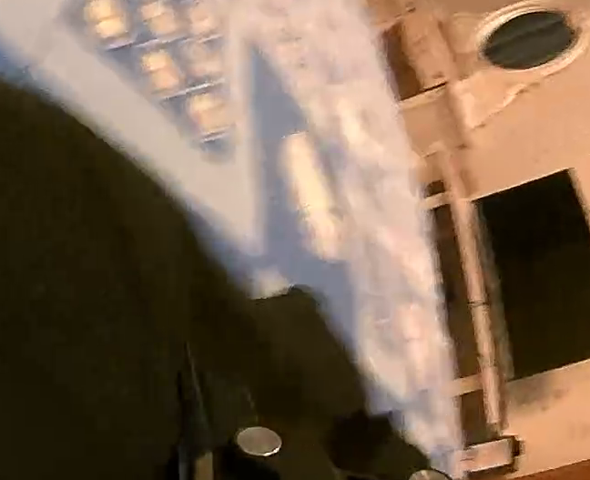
1. What's the distance from my viewpoint to point column 291, row 105?
56.5 centimeters
2. Between point column 291, row 105 and point column 521, row 176, how far is it?
242.2 centimeters
3. Give me the direct distance from point column 450, row 43 to point column 456, row 102.
59.9 centimeters
4. What is the distance between point column 118, row 103 and point column 318, row 240, measured point to point?
28.6 centimeters
5. How far is point column 118, row 103 from where the picture was taken?
26.2 centimeters
